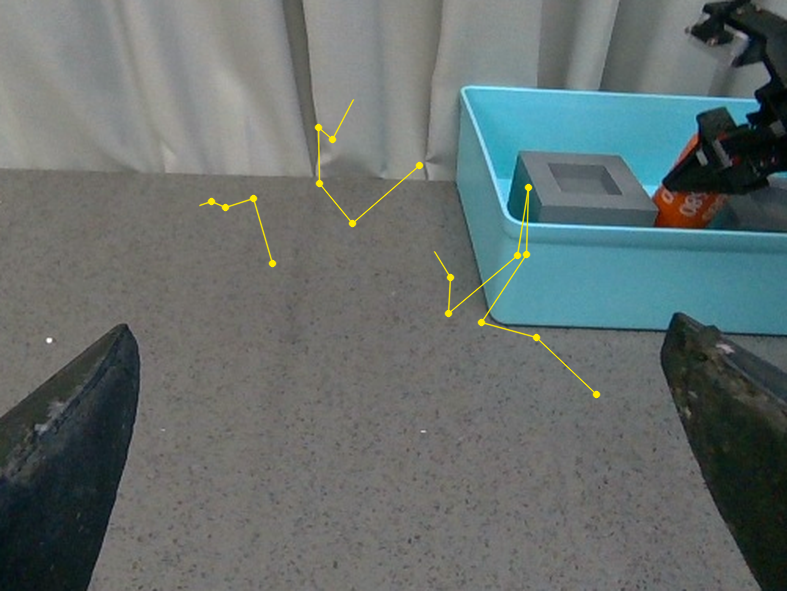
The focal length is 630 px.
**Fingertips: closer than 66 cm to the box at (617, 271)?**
Yes.

